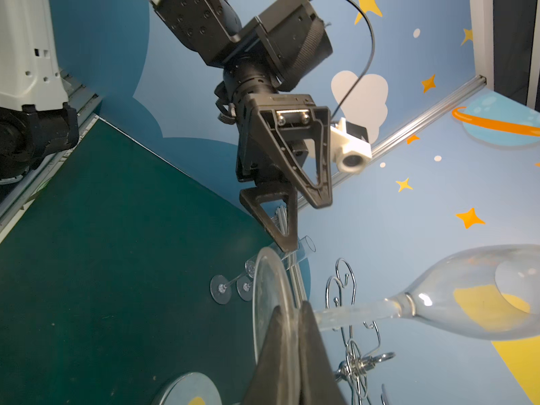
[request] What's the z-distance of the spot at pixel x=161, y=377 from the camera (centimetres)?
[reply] 42.4 cm
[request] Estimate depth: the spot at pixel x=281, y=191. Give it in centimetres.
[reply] 25.5 cm
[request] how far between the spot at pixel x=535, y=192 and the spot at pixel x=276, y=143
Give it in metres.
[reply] 0.733 m
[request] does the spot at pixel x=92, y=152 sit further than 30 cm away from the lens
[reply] yes
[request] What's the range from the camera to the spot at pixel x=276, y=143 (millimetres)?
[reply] 169 mm
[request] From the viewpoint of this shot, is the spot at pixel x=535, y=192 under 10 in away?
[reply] no
